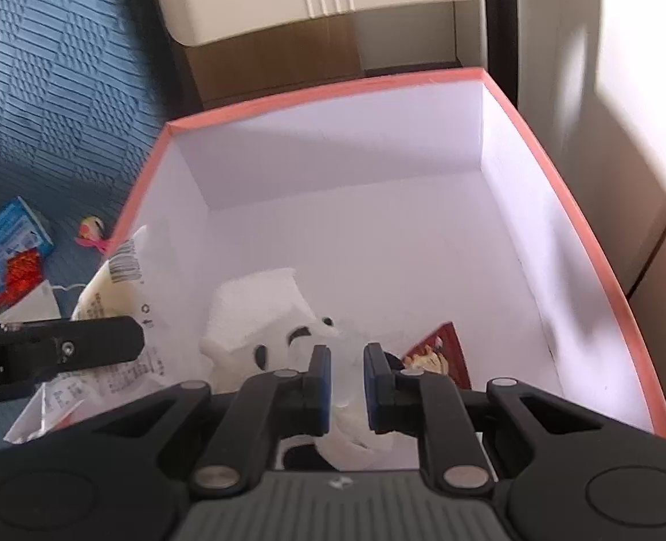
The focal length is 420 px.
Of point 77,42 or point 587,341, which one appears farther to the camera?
point 77,42

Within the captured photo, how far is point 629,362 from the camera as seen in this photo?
0.164 m

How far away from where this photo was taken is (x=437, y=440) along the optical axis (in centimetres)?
6.7

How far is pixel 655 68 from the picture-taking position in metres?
0.252

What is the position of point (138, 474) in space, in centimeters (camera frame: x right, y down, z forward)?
(-2.9, 3.1, 5.4)

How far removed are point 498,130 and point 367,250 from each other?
0.507ft

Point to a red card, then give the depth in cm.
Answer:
[442,352], 27.1 cm

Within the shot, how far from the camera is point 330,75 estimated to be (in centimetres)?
80.7

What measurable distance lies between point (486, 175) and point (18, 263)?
577 millimetres

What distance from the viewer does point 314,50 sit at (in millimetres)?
765

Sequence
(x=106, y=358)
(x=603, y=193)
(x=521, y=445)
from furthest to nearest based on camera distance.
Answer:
1. (x=603, y=193)
2. (x=106, y=358)
3. (x=521, y=445)

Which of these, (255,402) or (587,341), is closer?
(255,402)

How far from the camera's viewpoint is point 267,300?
338 millimetres

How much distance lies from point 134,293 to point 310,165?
274 millimetres

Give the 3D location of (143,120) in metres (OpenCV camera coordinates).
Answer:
(-0.193, -0.150, 0.384)

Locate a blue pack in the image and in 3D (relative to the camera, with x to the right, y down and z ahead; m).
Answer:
(1, 249), at (-0.456, -0.023, 0.458)

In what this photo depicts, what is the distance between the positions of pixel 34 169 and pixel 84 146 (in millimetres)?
102

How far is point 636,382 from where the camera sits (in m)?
0.156

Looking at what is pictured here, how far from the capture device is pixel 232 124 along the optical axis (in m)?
0.370
